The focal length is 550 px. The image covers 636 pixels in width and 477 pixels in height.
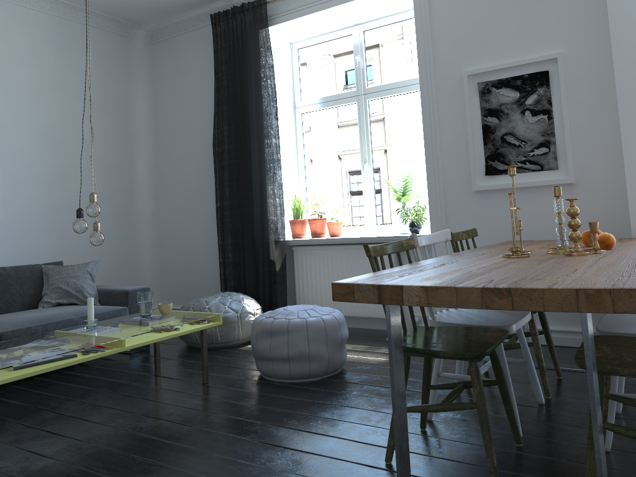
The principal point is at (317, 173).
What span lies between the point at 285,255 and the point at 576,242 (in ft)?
9.40

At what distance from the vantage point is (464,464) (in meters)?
2.01

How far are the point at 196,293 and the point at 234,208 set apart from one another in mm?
1080

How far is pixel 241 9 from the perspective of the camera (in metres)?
5.15

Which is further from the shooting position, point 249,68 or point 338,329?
point 249,68

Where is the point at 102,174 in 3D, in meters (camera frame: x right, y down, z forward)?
(-2.13, 0.01, 5.40)

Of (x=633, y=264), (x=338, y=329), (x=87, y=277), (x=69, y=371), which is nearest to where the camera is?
(x=633, y=264)

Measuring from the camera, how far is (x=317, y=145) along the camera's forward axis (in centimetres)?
539

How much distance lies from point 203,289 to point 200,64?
229 cm

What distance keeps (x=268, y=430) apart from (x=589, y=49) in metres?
3.06

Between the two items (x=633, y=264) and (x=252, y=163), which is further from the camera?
(x=252, y=163)

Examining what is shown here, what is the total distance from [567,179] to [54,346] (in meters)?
8.04

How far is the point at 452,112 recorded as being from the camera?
4.13 m

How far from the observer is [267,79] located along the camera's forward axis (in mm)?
4939

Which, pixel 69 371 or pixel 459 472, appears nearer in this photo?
pixel 459 472

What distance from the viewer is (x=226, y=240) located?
16.7 feet

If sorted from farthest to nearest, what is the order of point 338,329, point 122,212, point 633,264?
point 122,212 > point 338,329 > point 633,264

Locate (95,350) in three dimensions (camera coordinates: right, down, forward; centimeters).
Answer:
(-108, 86, 265)

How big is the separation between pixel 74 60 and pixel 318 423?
426 cm

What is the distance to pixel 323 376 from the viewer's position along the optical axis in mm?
3231

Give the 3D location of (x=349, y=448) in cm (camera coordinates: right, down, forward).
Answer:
(13, 112, 222)

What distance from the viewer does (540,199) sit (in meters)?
3.76

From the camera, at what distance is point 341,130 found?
17.2ft
